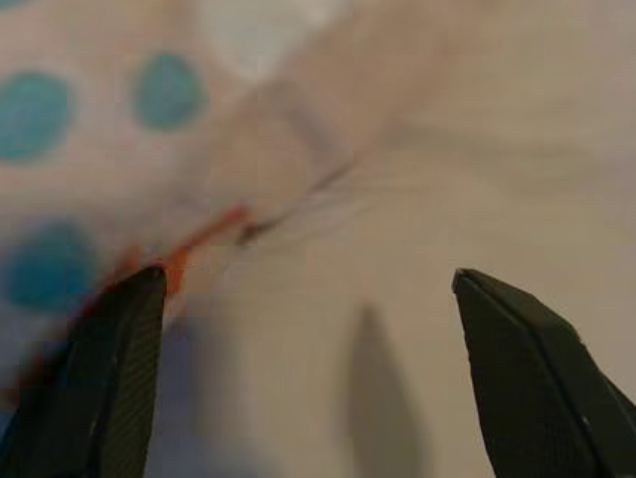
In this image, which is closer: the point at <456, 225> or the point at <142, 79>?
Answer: The point at <142, 79>
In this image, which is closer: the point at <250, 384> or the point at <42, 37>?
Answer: The point at <42, 37>
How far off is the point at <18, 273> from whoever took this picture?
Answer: About 8.0 cm
